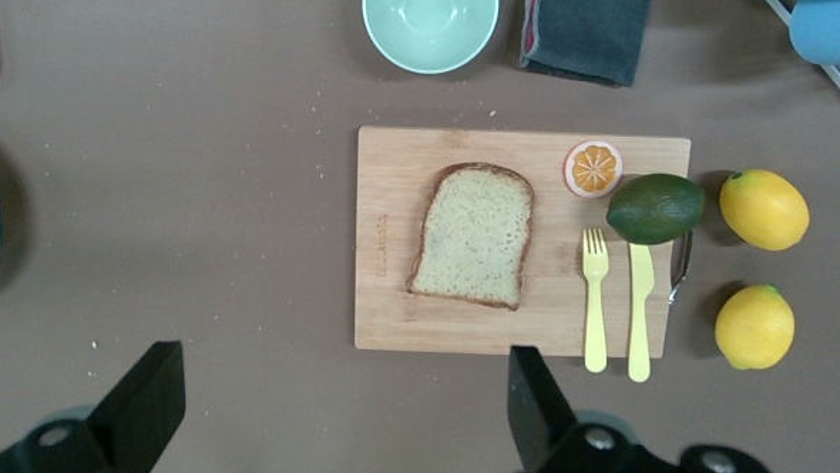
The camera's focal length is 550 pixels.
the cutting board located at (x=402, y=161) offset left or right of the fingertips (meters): 0.029 to the right
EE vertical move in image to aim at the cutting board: up
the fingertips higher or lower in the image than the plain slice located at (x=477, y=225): lower
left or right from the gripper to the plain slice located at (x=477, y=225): right
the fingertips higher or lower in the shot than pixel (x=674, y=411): higher
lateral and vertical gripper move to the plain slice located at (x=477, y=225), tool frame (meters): 0.103 to the right, then 0.051 down
